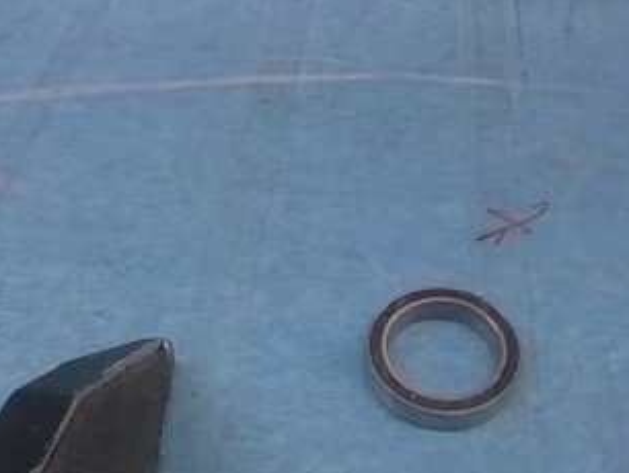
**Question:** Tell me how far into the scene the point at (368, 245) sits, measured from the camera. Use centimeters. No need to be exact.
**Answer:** roughly 13 centimeters

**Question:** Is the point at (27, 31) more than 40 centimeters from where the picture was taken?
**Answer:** no

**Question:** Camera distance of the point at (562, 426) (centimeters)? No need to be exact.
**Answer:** roughly 10 centimeters

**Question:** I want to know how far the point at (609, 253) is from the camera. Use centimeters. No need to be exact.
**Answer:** roughly 12 centimeters

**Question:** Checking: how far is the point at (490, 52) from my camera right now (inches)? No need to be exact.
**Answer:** roughly 6 inches

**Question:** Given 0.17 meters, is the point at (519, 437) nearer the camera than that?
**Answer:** yes

